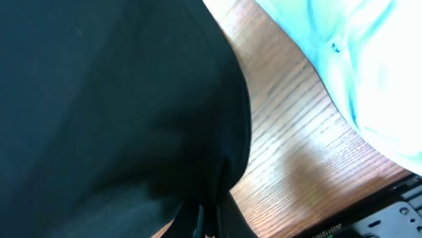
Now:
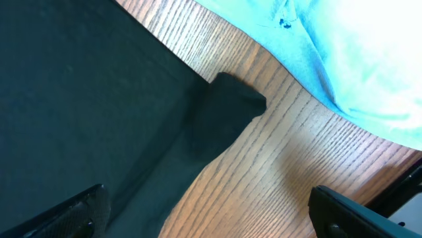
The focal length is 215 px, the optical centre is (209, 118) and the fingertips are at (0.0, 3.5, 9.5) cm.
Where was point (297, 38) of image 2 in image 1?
[341, 62]
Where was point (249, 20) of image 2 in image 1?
[306, 38]
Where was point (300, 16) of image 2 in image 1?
[349, 45]
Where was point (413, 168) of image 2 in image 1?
[399, 182]
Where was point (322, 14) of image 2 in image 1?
[367, 48]
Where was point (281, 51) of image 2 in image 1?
[325, 70]
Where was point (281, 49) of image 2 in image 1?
[326, 68]
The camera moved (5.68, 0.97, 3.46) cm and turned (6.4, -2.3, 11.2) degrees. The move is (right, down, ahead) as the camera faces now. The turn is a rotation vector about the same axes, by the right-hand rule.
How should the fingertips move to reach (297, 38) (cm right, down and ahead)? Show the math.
Match in image 1: (341, 62)
Lens distortion: small
Corrected for the turn = (341, 62) rotated by (-6.4, 2.3, -11.2) degrees = (338, 61)
Disparity in x = 338 - 297 = 41 px
Pixels from centre = 338 - 209 = 129 px
Depth = (focal length * move right - pixels from centre * move ahead) / disparity = (215 * 5.68 - 129 * 3.46) / 41 = (1221.2 - 446.34) / 41 = 774.86 / 41 = 18.9 cm
Right of the camera = (x - centre x) * depth / focal length = (297 - 209) * 18.9 / 215 = 7.7 cm
Down from the camera = (y - centre y) * depth / focal length = (38 - 118) * 18.9 / 215 = -7.0 cm
From the fingertips = (right, down, depth) - fingertips = (7.7, -7.0, 18.9) - (0.0, 3.5, 9.5) = (7.7, -10.5, 9.4) cm
If I closed now, would that point be between the fingertips? no
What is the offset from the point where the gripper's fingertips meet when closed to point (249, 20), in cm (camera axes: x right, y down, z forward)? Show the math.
Match in image 1: (306, 38)
Lens distortion: small
Corrected for the turn = (306, 38) rotated by (-6.4, 2.3, -11.2) degrees = (298, 46)
Disparity in x = 298 - 249 = 49 px
Pixels from centre = 298 - 209 = 89 px
Depth = (focal length * move right - pixels from centre * move ahead) / disparity = (215 * 5.68 - 89 * 3.46) / 49 = (1221.2 - 307.94) / 49 = 913.26 / 49 = 18.6 cm
Right of the camera = (x - centre x) * depth / focal length = (249 - 209) * 18.6 / 215 = 3.5 cm
Down from the camera = (y - centre y) * depth / focal length = (20 - 118) * 18.6 / 215 = -8.5 cm
From the fingertips = (right, down, depth) - fingertips = (3.5, -8.5, 18.6) - (0.0, 3.5, 9.5) = (3.5, -12.0, 9.1) cm
If I closed now, would that point be between the fingertips? no
